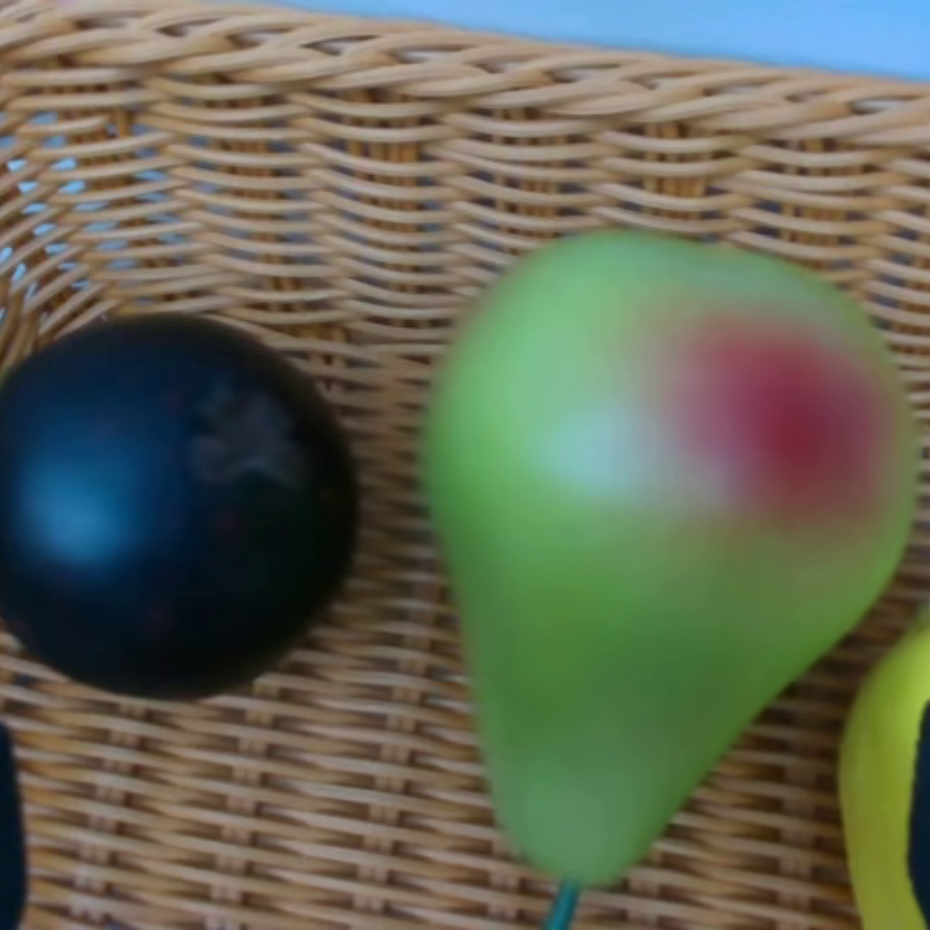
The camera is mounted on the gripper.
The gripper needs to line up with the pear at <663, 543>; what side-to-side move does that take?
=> About 2.8 centimetres to the right.
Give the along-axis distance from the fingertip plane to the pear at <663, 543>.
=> 4.6 centimetres ahead.
